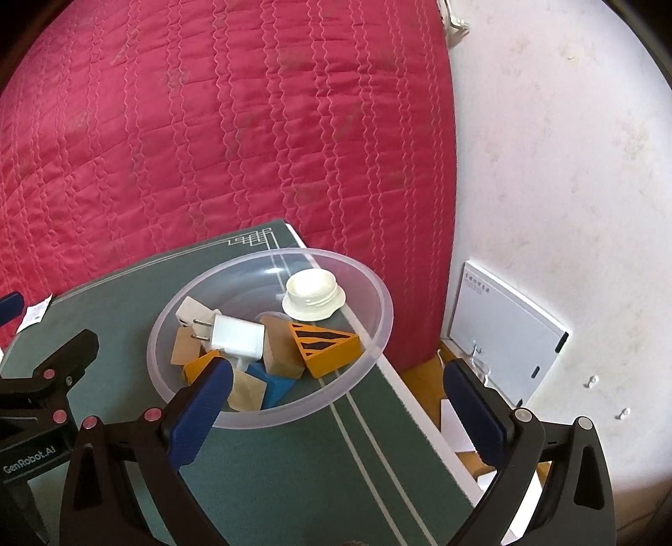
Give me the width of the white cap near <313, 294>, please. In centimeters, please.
Around 6.1 centimeters

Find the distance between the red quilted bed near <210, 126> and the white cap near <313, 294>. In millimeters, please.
Around 407 millimeters

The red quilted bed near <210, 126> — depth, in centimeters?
Around 38.7 centimeters

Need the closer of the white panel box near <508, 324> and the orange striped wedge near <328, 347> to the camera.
The orange striped wedge

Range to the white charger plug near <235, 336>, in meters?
Around 0.185 meters

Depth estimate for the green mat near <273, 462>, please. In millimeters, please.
Around 135 millimeters

